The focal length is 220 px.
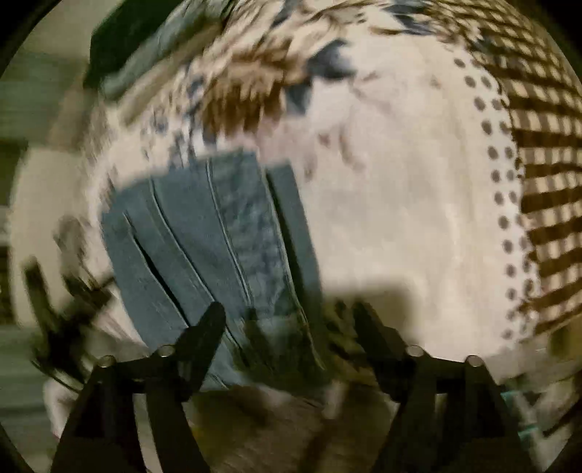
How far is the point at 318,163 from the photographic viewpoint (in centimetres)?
19.3

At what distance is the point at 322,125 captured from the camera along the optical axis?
183 millimetres

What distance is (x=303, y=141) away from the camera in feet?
0.64

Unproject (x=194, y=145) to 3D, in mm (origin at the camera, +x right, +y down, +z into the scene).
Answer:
(-133, -143, 264)

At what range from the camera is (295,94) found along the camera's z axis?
0.19 metres

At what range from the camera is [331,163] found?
18.8 centimetres

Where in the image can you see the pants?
(211, 247)

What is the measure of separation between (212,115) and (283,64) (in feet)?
0.38

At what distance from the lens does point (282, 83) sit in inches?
7.61

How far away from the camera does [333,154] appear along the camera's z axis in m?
0.18

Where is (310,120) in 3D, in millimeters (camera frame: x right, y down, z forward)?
(19, -123, 188)

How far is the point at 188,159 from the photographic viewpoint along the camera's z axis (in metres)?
0.27
